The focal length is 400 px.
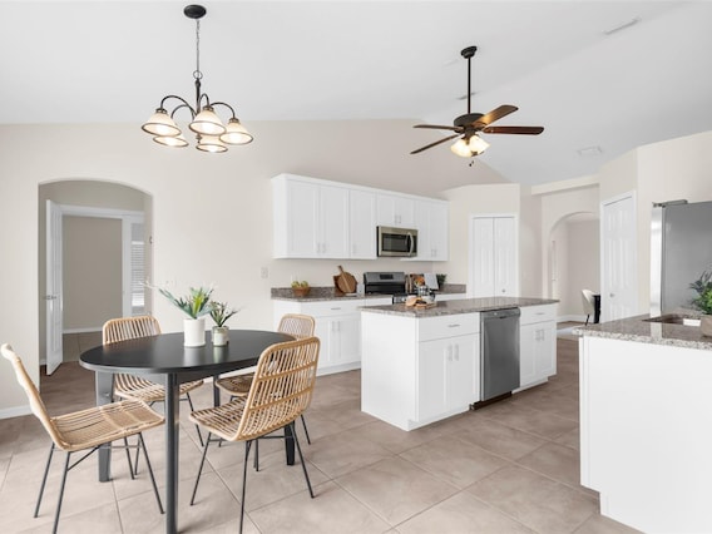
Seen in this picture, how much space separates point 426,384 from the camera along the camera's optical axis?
291 centimetres

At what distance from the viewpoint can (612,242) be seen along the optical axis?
501 centimetres

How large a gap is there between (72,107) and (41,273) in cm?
256

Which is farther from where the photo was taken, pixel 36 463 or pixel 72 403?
pixel 72 403

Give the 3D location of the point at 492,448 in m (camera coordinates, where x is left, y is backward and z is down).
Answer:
(-0.91, -2.66, 1.21)

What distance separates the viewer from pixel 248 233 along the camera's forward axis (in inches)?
178

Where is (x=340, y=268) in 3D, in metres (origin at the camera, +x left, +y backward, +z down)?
(0.21, -5.19, 0.02)

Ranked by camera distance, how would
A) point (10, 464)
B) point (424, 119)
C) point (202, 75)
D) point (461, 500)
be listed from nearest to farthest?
point (461, 500), point (10, 464), point (202, 75), point (424, 119)

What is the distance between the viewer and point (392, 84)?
429 centimetres

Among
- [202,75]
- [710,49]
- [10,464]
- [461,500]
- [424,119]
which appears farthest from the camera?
[424,119]

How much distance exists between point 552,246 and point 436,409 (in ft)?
22.3

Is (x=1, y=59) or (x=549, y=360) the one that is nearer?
(x=1, y=59)

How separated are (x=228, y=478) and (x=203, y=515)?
0.35 m

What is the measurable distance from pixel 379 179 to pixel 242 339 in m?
3.70

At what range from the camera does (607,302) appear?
16.9 ft

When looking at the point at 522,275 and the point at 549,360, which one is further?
the point at 522,275

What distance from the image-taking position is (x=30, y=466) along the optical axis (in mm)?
2428

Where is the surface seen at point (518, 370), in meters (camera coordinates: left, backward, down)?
(-1.47, -3.62, 0.94)

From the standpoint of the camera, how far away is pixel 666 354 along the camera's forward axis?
1.70 meters

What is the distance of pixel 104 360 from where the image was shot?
193cm

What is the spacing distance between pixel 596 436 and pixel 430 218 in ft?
14.3

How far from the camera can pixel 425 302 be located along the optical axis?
3.31 meters

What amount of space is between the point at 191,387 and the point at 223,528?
991mm
